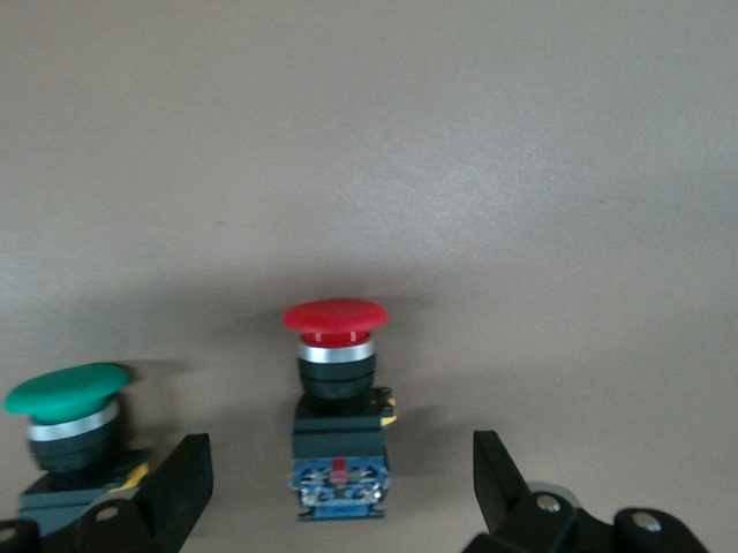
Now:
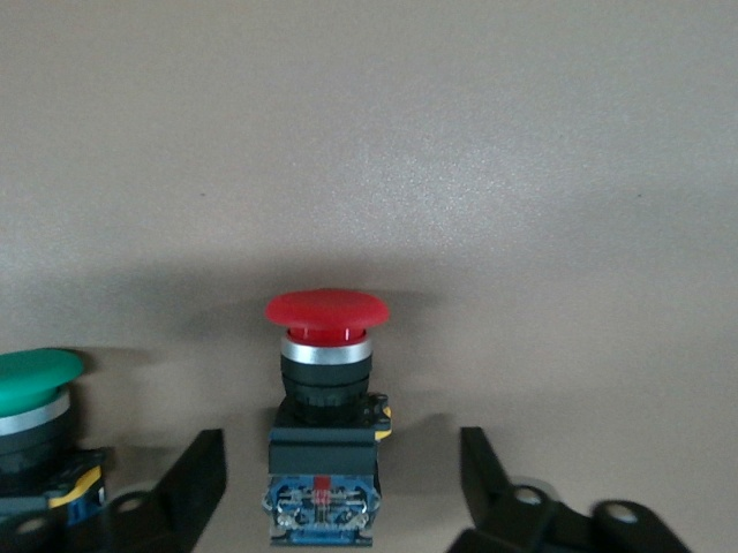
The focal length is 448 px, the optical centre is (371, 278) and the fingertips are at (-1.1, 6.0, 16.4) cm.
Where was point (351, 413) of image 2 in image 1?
[360, 403]
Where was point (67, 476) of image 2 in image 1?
[120, 471]
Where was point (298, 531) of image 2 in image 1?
[320, 507]
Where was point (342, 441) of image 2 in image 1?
[353, 427]
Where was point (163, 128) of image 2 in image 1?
[184, 168]
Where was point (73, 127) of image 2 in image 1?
[107, 172]
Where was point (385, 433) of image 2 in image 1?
[391, 419]
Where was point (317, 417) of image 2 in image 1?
[331, 408]
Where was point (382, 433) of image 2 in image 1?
[387, 419]
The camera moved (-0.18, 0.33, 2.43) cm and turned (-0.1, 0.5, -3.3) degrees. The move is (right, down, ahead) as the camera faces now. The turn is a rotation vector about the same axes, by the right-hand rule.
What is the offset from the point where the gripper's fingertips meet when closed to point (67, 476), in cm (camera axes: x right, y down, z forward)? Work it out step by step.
Same point in image 1: (120, 471)
Lens distortion: small
Without the rotation = (120, 471) rotated by (0.1, -0.5, 3.3) degrees = (104, 456)
Disparity in x = 104 - 67 = 37 px
Pixels from centre = 104 - 371 = -267 px
Depth = (focal length · move right - pixels from centre · move ahead) / disparity = (448 · (-0.18) - (-267) · 2.43) / 37 = (-80.64 - (-648.81)) / 37 = 568.17 / 37 = 15.4 cm
Right of the camera ≈ -10.6 cm
Down from the camera ≈ 6.9 cm
Offset = (right, down, depth) - fingertips = (-10.6, 6.9, 15.4) - (-1.1, 6.0, 16.4) = (-9.5, 0.9, -1.0) cm
Between the fingers? no
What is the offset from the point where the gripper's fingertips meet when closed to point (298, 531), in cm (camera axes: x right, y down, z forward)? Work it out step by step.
Same point in image 1: (320, 507)
Lens distortion: small
Without the rotation = (320, 507) rotated by (0.1, -0.5, 3.3) degrees = (303, 503)
Disparity in y = 503 - 531 = -28 px
Pixels from centre = 503 - 278 = 225 px
Depth = (focal length · move down - pixels from centre · move ahead) / disparity = (448 · 0.33 - 225 · 2.43) / (-28) = (147.84 - 546.75) / (-28) = -398.91 / (-28) = 14.2 cm
Right of the camera = (x - centre x) · depth / focal length = (298 - 371) · 14.2 / 448 = -2.3 cm
Down from the camera = (y - centre y) · depth / focal length = (531 - 278) · 14.2 / 448 = 8.0 cm
Offset = (right, down, depth) - fingertips = (-2.3, 8.0, 14.2) - (-1.1, 6.0, 16.4) = (-1.2, 2.0, -2.2) cm
Between the fingers? no
